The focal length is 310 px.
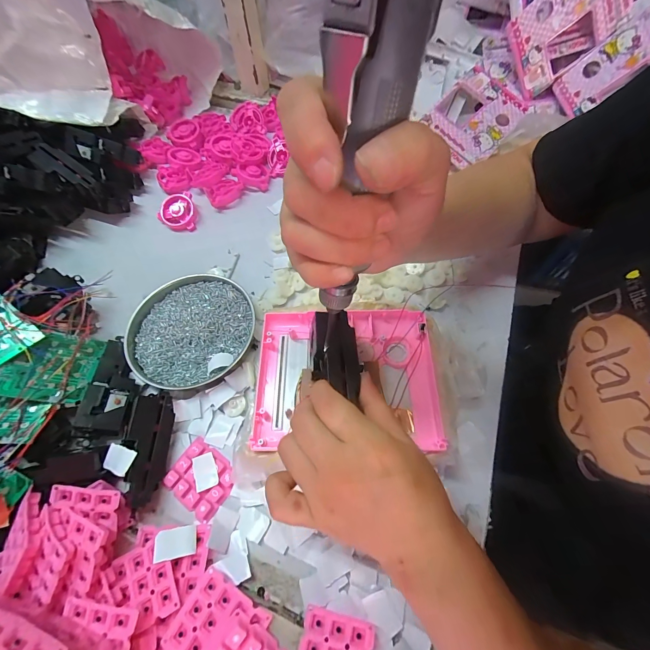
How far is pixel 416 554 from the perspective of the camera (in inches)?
7.30

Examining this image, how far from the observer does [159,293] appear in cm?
36.0

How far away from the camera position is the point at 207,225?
438mm

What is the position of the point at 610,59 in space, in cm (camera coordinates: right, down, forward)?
(40.0, -37.1, 43.4)

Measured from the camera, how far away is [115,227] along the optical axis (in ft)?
1.442

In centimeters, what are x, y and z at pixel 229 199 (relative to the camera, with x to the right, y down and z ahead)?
(-13.6, -17.9, 44.1)

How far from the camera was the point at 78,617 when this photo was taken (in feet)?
0.675

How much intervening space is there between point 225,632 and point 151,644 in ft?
0.187

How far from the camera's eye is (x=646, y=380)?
0.180 m

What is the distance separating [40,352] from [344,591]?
0.352 m

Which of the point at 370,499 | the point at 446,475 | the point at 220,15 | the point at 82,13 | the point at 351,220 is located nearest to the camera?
the point at 351,220

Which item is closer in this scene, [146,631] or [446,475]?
[146,631]

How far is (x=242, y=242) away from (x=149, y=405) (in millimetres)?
230

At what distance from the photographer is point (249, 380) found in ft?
1.068

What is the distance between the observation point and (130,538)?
0.261 m

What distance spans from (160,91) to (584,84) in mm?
654

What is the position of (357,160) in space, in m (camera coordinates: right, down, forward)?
(0.012, -0.059, 0.112)

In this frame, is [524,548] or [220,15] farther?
[220,15]

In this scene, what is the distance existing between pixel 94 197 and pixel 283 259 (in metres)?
0.258

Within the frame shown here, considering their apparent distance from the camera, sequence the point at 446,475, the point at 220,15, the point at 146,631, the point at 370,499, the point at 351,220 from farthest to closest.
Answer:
the point at 220,15 → the point at 446,475 → the point at 146,631 → the point at 370,499 → the point at 351,220

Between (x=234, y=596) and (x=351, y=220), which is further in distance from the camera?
(x=234, y=596)

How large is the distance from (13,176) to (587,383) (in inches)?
24.48

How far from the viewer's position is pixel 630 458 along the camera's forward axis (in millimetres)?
179
